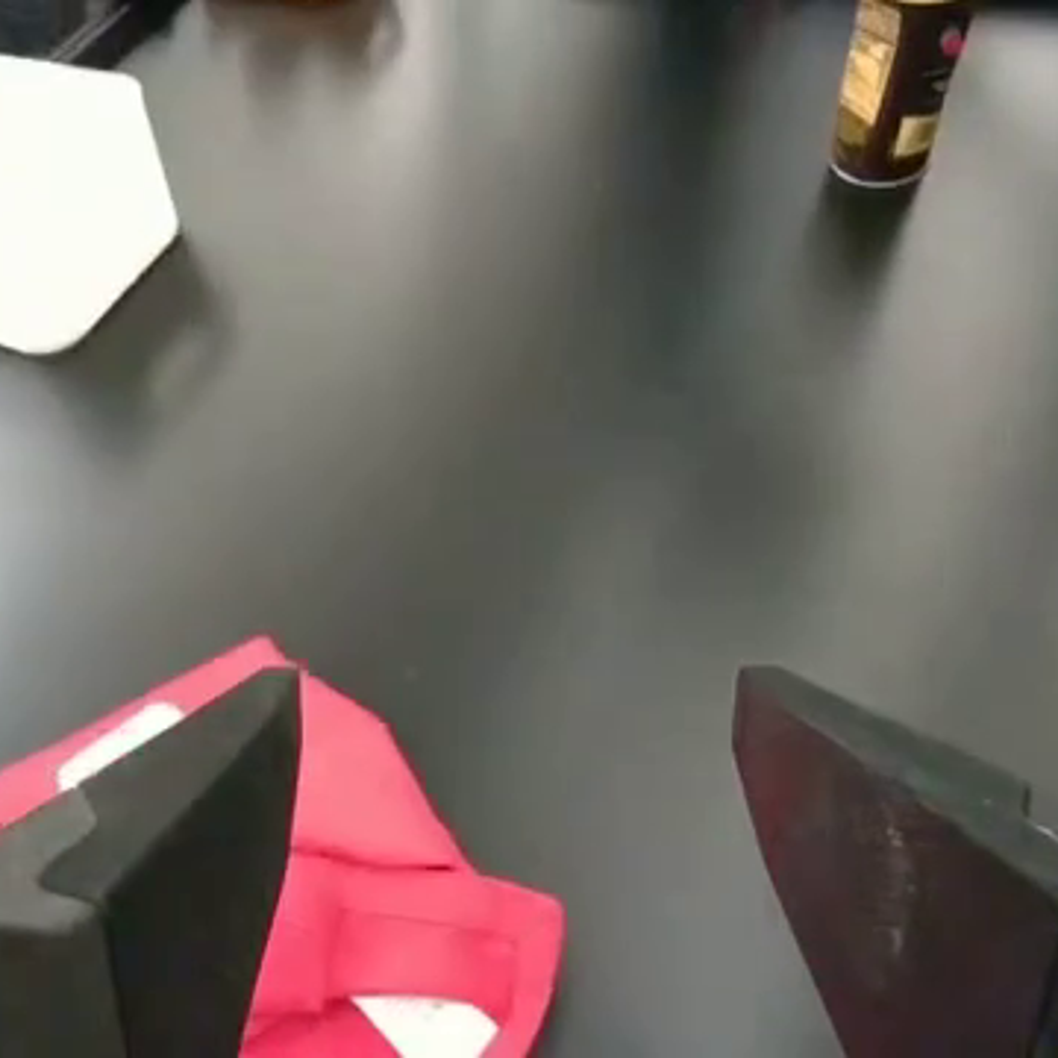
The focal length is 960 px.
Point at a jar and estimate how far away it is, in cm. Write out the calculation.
Position in the image: (897, 86)
Endpoints: (840, 78), (941, 100)
Size in the image = √((941 − 840)² + (100 − 78)²) = 103 px
True size ≈ 4.7 cm
Distance = focal length × true size / size in the image = 960 × 4.7 / 103 = 43.8 cm
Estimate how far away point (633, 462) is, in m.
0.411
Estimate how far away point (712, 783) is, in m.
0.329
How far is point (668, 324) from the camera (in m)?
0.452
